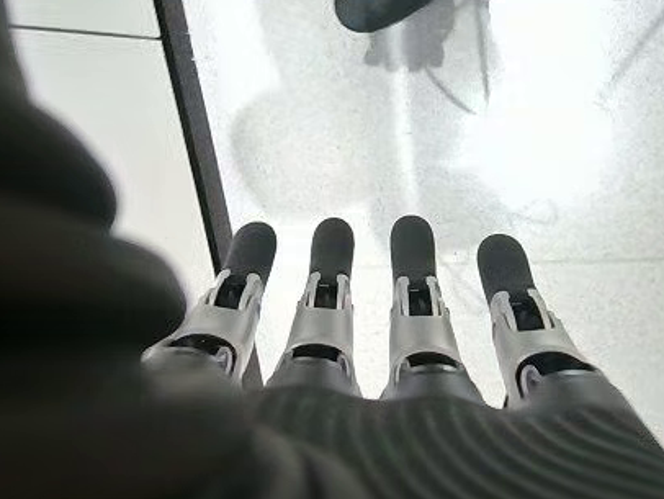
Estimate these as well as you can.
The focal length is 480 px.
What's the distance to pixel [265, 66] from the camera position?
Pixel [265, 66] lies at roughly 0.573 meters from the camera.

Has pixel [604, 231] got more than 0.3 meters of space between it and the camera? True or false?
true

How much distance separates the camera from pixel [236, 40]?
The camera sees pixel [236, 40] at a depth of 0.571 meters.

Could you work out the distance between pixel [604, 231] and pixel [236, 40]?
The direct distance between pixel [604, 231] and pixel [236, 40] works out to 0.471 meters.

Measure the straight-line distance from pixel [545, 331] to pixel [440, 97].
The direct distance between pixel [545, 331] and pixel [440, 97] works out to 0.483 meters.

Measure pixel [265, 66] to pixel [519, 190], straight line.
From pixel [265, 66] to pixel [519, 190] it is 0.326 meters.

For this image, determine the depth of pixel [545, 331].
The distance between the lens and pixel [545, 331] is 0.096 meters.

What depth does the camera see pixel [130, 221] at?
Pixel [130, 221] lies at roughly 0.460 meters from the camera.

